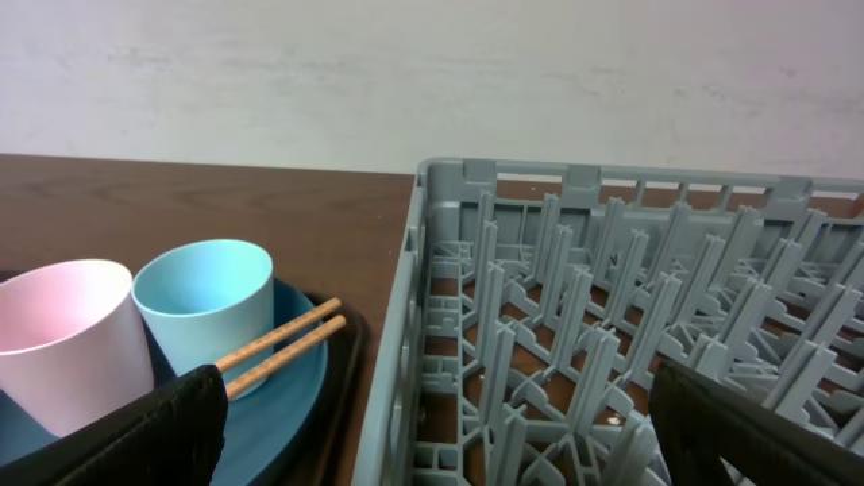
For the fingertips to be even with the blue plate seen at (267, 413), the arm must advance 13 centimeters.
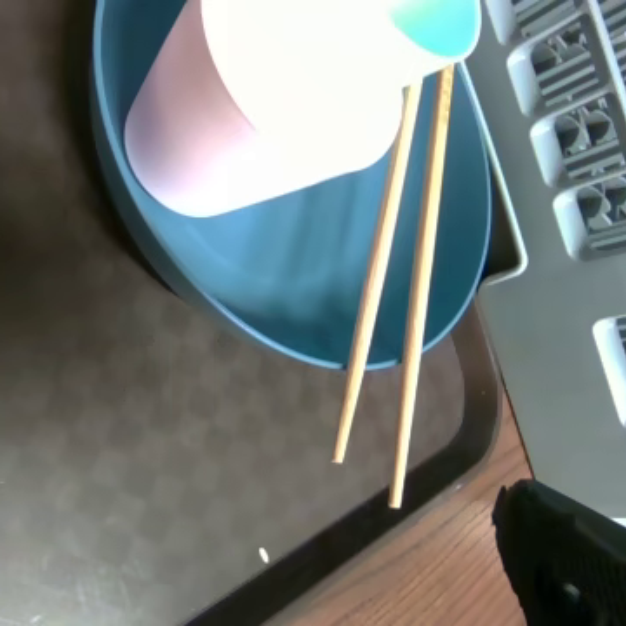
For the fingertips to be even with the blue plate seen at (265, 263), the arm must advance 17 centimeters.
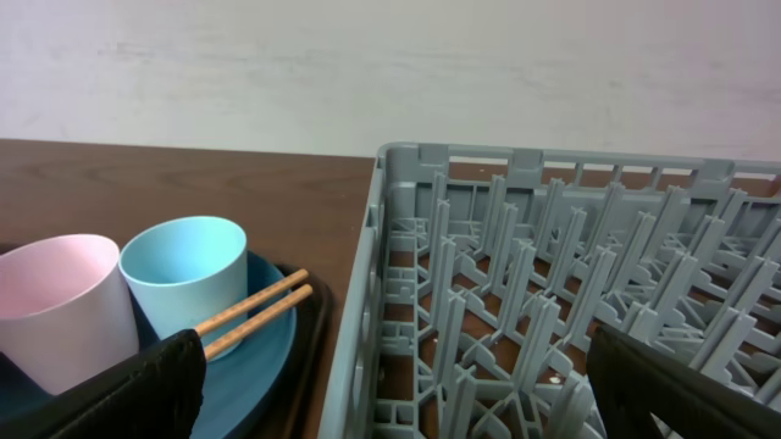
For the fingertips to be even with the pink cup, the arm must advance 10 centimeters.
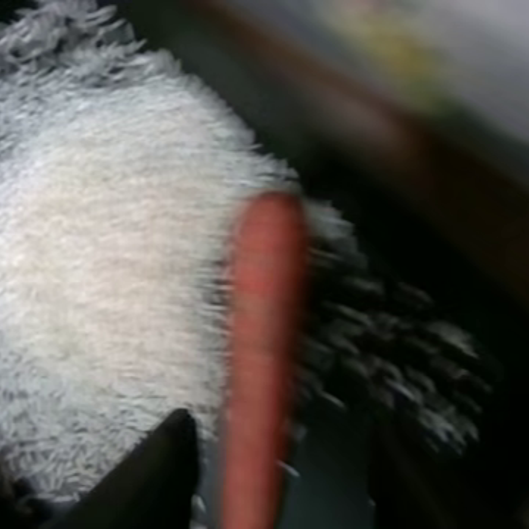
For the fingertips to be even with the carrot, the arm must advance 7 centimeters.
